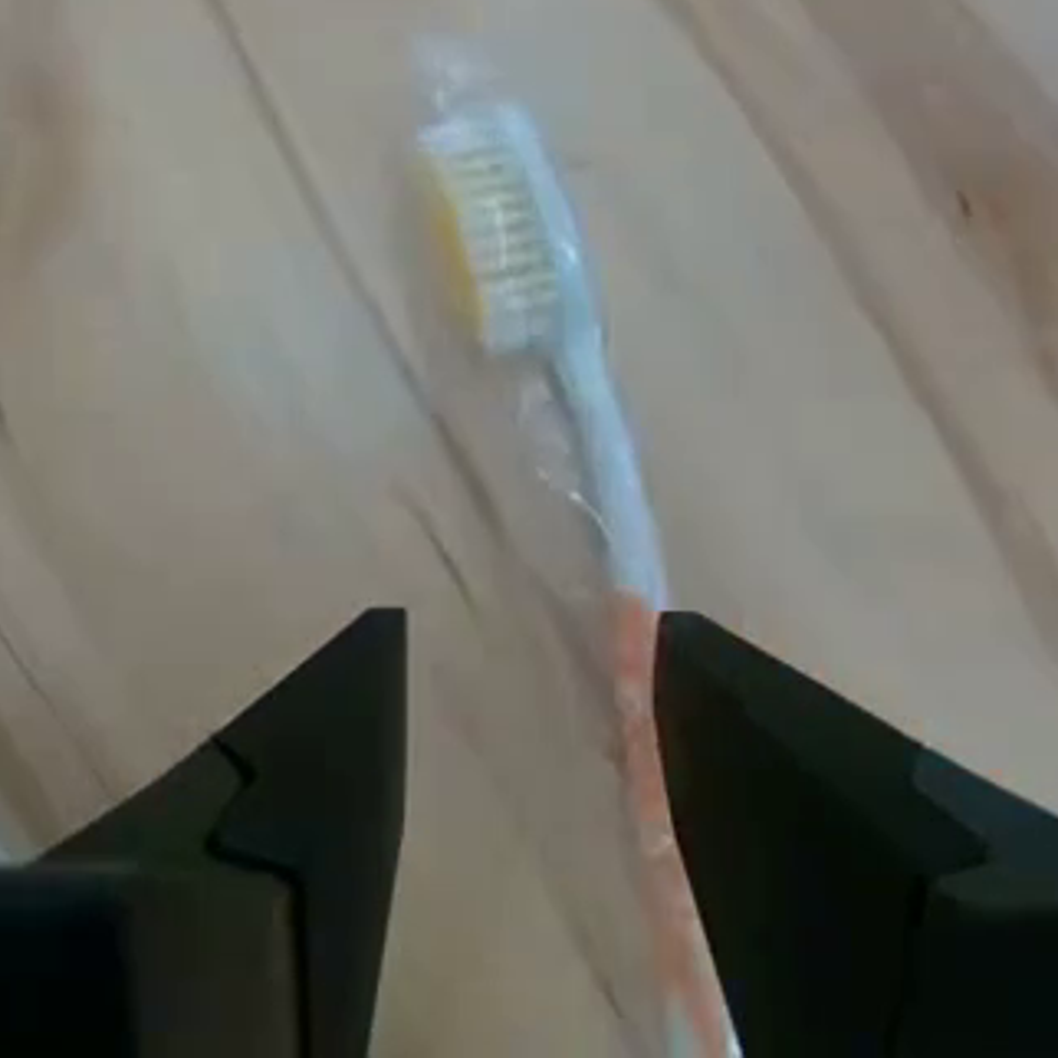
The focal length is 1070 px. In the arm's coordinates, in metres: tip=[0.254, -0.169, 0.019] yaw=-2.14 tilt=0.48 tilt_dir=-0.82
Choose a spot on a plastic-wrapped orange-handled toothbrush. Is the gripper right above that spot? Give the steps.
Plastic-wrapped orange-handled toothbrush: pixel (566, 438)
Going straight down, the gripper lands at: (480, 634)
Offset right in the image ≈ 0.012 m
Offset up in the image ≈ 0.026 m
Image right, in the arm's axes = (cos(yaw), sin(yaw)) = (cos(-2.14), sin(-2.14)) = (-0.539, -0.842)
Image up, in the arm's axes = (-sin(yaw), cos(yaw)) = (0.842, -0.539)
Move = offset right × image right + offset up × image up = 0.012 × (-0.539, -0.842) + 0.026 × (0.842, -0.539) = (0.015, -0.024) m
Target = tip + move = (0.254, -0.169) + (0.015, -0.024) = (0.269, -0.193) m
Distance to move = √(0.015² + (-0.024)²) = 0.028 m
Lined up (within 0.02 m)? 0.028 ≥ 0.02, so no
